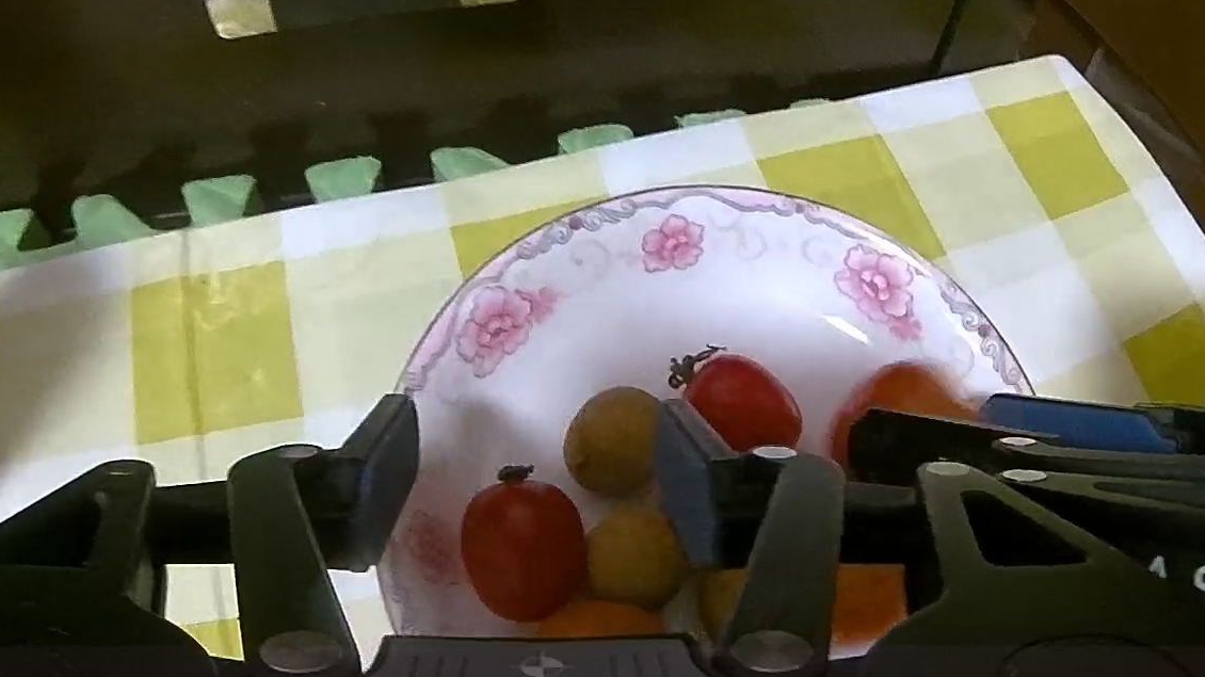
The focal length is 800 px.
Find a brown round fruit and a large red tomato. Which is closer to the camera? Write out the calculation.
Brown round fruit: at (610, 437), depth ~ 19.9 cm
Large red tomato: at (521, 529), depth ~ 17.6 cm
Comparison: 17.6 < 19.9
Answer: large red tomato
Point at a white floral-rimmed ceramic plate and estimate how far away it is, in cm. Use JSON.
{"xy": [628, 284], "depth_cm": 23.9}
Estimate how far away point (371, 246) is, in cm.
26.3
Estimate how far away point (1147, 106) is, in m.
0.646
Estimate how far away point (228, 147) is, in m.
0.269
